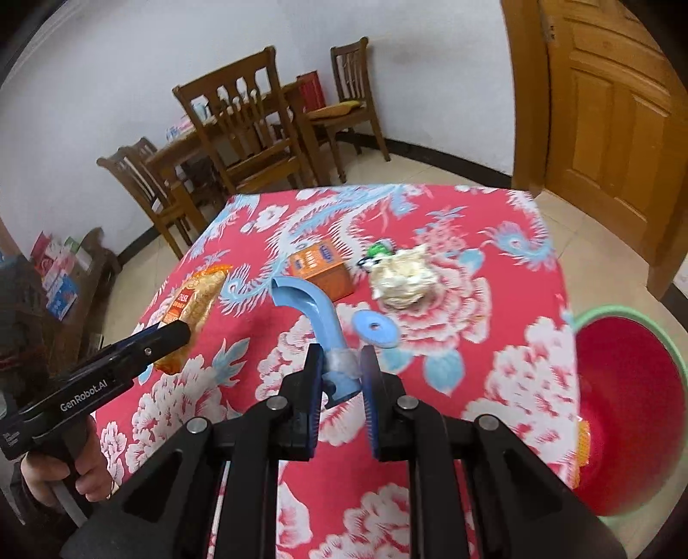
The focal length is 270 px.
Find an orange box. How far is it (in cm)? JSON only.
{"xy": [318, 265], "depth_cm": 24.4}
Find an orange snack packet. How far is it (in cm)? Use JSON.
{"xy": [192, 303], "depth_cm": 17.6}
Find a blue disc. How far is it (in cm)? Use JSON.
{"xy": [376, 329], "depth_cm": 23.3}
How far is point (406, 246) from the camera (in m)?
0.295
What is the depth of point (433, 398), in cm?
17.9
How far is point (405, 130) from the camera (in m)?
1.515
